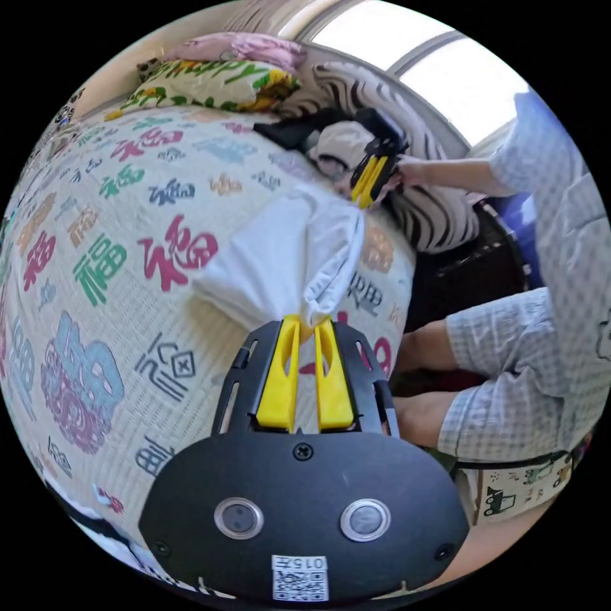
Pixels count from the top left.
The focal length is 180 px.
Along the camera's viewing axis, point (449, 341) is 41.1cm out.
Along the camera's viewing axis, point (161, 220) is 19.2cm out.
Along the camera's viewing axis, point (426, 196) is 41.6cm out.
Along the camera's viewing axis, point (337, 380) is 7.7cm out.
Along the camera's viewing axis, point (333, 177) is 44.5cm out.
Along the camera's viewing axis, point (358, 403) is 6.6cm out.
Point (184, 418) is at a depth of 15.1cm.
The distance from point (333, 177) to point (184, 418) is 63.6cm.
